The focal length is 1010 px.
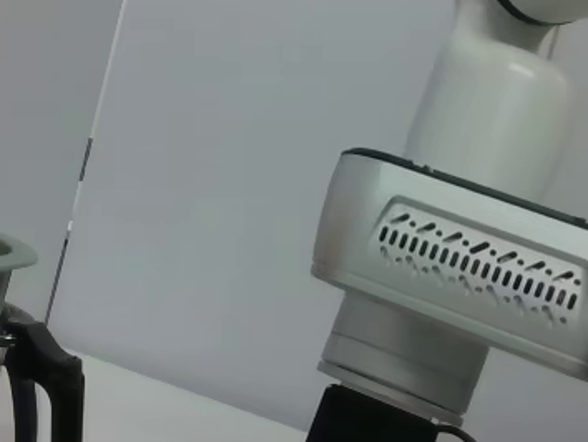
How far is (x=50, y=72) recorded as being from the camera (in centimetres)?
86.8

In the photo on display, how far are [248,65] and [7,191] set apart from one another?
10.23 inches

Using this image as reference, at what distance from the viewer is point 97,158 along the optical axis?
0.987m

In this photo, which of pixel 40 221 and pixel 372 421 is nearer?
pixel 372 421

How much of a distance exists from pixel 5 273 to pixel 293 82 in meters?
0.630

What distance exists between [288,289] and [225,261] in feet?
0.219

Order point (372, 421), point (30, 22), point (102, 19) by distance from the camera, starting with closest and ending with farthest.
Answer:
point (372, 421) → point (30, 22) → point (102, 19)

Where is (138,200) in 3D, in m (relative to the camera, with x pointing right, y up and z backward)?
(-0.152, 0.020, -0.983)

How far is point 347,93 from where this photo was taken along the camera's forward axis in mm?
944

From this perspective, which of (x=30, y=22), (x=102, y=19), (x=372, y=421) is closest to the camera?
(x=372, y=421)

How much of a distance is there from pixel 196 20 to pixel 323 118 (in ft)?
0.508

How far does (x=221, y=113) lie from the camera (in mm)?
965

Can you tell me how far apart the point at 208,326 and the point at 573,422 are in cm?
33.9

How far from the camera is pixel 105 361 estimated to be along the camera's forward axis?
39.13 inches

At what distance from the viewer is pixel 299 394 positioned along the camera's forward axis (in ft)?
3.147

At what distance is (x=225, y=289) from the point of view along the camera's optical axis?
971 millimetres

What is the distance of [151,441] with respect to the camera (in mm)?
787

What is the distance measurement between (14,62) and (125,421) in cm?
30.6

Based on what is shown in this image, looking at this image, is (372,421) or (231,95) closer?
(372,421)

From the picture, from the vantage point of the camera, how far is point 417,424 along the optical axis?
1.378ft

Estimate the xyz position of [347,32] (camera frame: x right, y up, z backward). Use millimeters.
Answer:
(49, 174, -943)

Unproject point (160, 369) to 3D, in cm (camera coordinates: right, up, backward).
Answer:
(-13.1, -14.6, -98.6)

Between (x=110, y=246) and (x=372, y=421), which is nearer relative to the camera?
(x=372, y=421)
